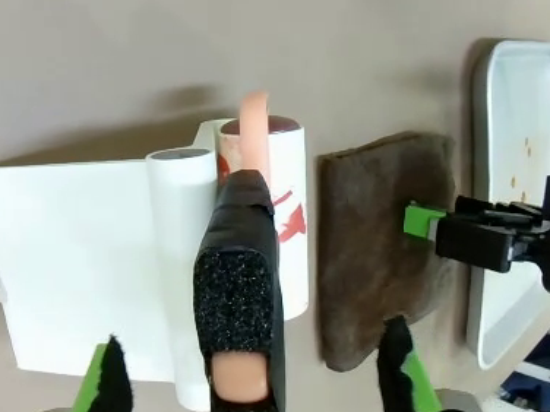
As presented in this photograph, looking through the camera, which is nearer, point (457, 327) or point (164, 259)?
point (164, 259)

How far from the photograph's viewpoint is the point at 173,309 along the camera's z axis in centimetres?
20.1

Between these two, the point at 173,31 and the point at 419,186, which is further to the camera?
the point at 419,186

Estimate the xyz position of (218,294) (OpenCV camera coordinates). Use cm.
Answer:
(-1.4, 2.2, 12.9)

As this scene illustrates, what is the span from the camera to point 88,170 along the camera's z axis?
20.2 cm

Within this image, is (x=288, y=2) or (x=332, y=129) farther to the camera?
(x=332, y=129)

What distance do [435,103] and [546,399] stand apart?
207.9cm

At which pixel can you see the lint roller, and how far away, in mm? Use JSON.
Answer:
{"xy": [240, 262], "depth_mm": 127}

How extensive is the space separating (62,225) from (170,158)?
0.206 feet

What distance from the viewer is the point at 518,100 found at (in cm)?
56.7

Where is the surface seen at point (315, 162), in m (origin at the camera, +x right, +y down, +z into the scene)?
(0.027, -0.029, 0.354)

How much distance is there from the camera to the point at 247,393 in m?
0.137

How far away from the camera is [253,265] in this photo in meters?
0.128

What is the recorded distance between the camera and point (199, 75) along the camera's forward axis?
281mm

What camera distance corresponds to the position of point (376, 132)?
0.394 meters

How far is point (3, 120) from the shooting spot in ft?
0.703

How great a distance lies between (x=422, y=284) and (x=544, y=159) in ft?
1.109

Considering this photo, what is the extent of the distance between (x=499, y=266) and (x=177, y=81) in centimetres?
24.3
